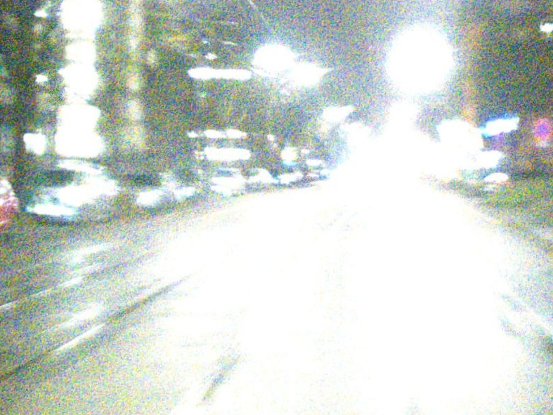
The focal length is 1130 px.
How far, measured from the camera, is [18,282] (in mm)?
15324

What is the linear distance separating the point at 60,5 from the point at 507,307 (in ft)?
62.7

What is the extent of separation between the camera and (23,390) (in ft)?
26.2

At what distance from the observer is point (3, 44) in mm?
30266

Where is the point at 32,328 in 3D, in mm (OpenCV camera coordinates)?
(-2278, 1073, 11075)

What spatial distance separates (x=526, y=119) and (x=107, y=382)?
27.0 metres

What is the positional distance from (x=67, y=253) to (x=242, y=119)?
4993 centimetres

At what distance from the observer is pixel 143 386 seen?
25.9 ft

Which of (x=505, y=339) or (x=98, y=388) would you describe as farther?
(x=505, y=339)

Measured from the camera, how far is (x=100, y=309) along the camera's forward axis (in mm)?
12578

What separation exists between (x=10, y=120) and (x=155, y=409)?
22736 millimetres

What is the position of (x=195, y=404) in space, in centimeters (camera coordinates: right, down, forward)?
(-51, 119, 740)

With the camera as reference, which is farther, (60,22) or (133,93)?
(133,93)

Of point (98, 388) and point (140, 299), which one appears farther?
point (140, 299)

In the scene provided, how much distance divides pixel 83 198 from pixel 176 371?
2451cm

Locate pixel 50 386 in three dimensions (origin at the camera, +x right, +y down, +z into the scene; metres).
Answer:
(-1.52, 1.16, 8.02)

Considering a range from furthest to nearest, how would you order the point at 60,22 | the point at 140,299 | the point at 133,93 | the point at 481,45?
1. the point at 481,45
2. the point at 133,93
3. the point at 60,22
4. the point at 140,299

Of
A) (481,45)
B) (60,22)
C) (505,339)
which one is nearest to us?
(505,339)

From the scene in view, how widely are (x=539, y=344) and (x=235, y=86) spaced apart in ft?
196

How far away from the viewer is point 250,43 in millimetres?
59472

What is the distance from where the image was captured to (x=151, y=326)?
11024mm

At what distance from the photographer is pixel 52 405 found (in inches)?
292

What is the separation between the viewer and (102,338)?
32.9 feet
